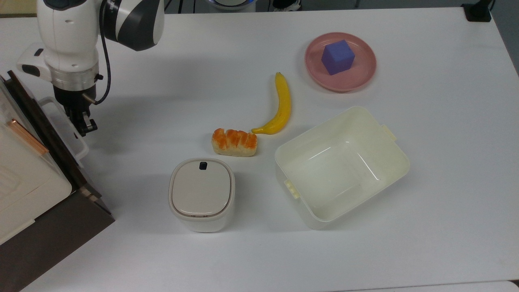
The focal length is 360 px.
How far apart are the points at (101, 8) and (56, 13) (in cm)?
9.5
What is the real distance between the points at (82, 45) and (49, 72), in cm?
9.2
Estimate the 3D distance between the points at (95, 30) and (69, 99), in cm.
15.7
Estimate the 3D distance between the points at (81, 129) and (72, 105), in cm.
6.6
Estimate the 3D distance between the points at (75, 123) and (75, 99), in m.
0.093
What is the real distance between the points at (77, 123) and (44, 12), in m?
0.275
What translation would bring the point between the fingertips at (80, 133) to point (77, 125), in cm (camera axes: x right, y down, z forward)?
1.9, -1.6, -4.9
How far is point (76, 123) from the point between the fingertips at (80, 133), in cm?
6.1
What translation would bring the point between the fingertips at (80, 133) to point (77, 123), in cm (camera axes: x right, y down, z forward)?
2.2, -2.0, -5.4
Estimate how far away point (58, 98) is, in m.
0.678
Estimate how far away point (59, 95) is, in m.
0.672
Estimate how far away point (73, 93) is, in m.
0.662
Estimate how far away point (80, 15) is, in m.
0.545
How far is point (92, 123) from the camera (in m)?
0.729
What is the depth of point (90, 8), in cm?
55.5
